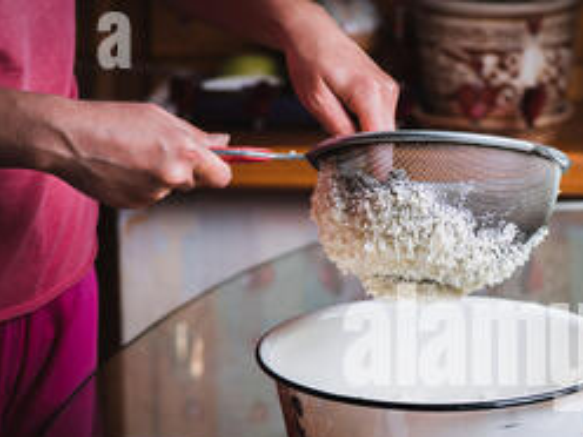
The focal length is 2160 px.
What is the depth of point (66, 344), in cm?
181.9
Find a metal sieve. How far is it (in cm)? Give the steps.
Location: (429, 205)
Edges: (222, 153), (551, 210)
Apparent span = sqrt((551 - 222)^2 + (210 - 153)^2) = 334 px
True span: about 24.2 cm
Distance from the camera = focal length * true span / apparent span = 2160 * 24.2 / 334 = 156.5 cm
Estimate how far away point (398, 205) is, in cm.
154.5
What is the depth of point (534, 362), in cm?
164.1
